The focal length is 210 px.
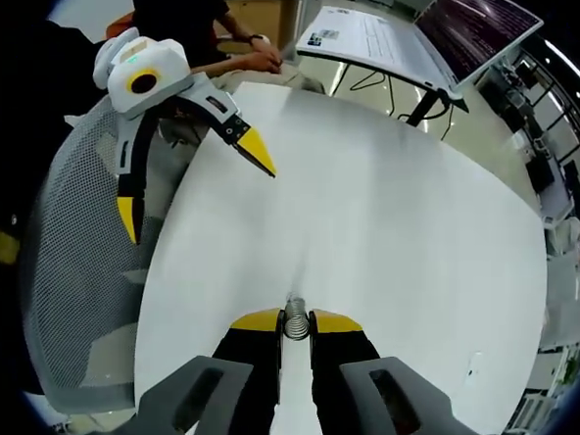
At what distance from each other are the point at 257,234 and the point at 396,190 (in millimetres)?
227

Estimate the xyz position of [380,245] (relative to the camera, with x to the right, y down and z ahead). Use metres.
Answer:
(0.127, 0.039, 0.270)

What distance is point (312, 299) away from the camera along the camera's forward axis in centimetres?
24.1

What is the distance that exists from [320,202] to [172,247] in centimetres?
21.4

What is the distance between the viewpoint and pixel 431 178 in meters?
0.321

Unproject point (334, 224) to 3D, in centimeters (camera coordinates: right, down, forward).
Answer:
(6.0, 1.0, 27.6)

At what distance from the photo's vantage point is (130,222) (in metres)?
0.162

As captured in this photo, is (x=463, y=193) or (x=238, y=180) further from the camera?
(x=463, y=193)

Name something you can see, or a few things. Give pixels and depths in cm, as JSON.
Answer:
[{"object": "spring", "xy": [294, 315], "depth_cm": 11.3}]

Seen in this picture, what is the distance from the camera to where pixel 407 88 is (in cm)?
162.0

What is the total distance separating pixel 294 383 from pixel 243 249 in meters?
0.189

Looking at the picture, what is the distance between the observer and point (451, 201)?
12.19 inches

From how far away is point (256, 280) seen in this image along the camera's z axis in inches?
9.60

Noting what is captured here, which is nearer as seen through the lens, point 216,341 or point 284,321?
point 284,321

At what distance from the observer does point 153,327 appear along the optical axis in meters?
0.208

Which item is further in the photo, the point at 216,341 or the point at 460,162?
the point at 460,162

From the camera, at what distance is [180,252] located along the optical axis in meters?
0.248

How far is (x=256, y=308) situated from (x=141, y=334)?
18.0 centimetres
